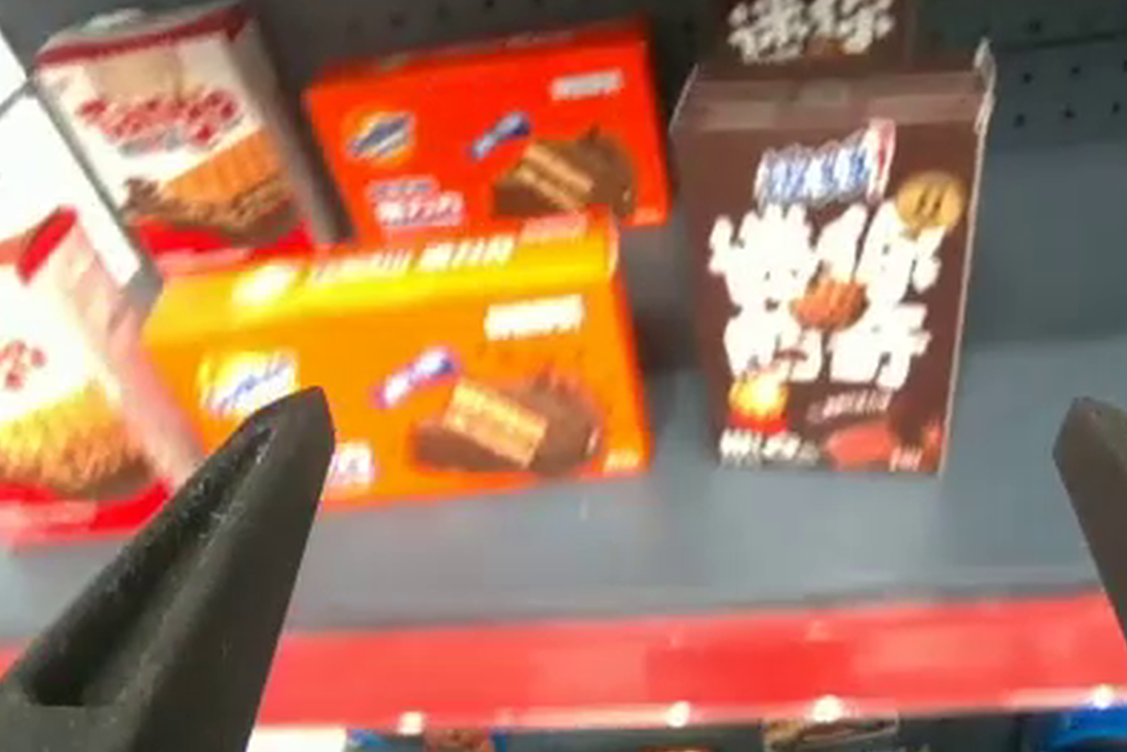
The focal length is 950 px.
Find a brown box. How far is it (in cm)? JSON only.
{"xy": [830, 267], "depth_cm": 30.5}
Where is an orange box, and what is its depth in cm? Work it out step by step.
Pixel: (393, 367)
Opposite edges: (185, 402), (633, 343)
Apparent size = sqrt((633 - 185)**2 + (402 - 343)**2) = 452 px
True size ~ 17.2 cm
Depth = focal length * true size / apparent size = 950 * 17.2 / 452 = 36.2 cm
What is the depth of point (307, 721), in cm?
38.2
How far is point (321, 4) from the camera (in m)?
0.477
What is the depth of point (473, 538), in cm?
37.9
